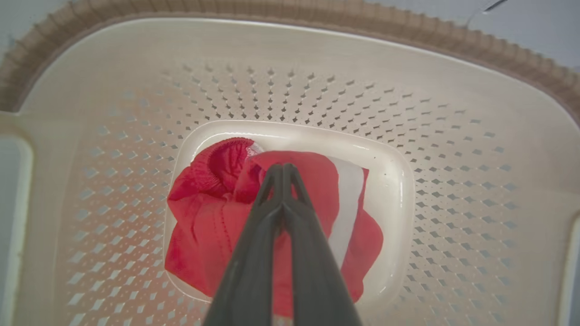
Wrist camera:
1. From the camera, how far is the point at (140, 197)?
About 181 millimetres.
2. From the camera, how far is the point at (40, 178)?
About 100 millimetres.
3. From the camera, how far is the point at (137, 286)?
About 177 millimetres.
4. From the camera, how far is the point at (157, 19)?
About 101 millimetres.
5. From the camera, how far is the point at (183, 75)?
About 141 millimetres.
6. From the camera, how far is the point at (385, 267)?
About 237 millimetres.
